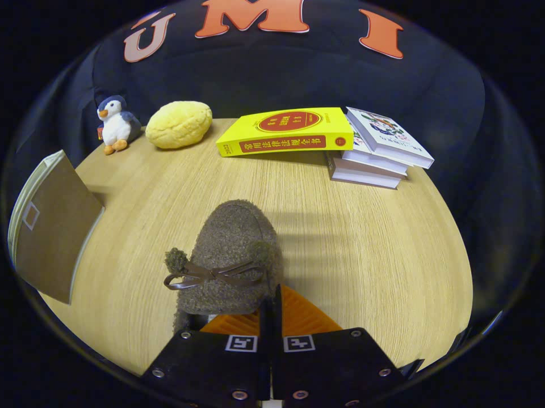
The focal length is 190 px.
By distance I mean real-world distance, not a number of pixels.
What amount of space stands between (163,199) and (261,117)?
30.8cm

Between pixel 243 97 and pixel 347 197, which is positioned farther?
pixel 243 97

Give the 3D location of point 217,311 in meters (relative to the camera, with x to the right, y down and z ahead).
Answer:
(-0.035, 0.078, 0.096)

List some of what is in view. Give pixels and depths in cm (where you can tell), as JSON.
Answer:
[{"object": "small fuzzy pompom", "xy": [175, 259]}, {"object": "thin brown ribbon bow", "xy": [213, 275], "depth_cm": 11.8}, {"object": "yellow bun-shaped soft cushion", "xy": [179, 124], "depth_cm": 34.2}, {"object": "brown fleecy slipper-style shoe", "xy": [230, 249]}, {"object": "pale wood-grain table", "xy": [369, 243], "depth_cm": 24.1}]

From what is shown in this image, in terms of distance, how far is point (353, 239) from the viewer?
24.7 centimetres

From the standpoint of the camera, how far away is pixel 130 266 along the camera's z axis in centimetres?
20.3

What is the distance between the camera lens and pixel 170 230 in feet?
0.829

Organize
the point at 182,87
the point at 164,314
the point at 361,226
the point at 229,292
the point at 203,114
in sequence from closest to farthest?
the point at 229,292 < the point at 164,314 < the point at 361,226 < the point at 203,114 < the point at 182,87

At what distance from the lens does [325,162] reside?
37.1 centimetres

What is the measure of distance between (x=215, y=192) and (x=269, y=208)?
0.100m

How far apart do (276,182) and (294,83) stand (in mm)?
400

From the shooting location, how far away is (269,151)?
0.340 meters

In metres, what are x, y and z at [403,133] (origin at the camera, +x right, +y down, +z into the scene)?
(0.314, -0.200, 0.337)

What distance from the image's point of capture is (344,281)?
0.205 meters

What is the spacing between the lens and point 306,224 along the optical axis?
0.872ft

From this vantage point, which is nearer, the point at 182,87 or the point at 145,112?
the point at 182,87

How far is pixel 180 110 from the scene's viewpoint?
33.3 cm

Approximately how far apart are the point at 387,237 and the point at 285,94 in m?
0.525
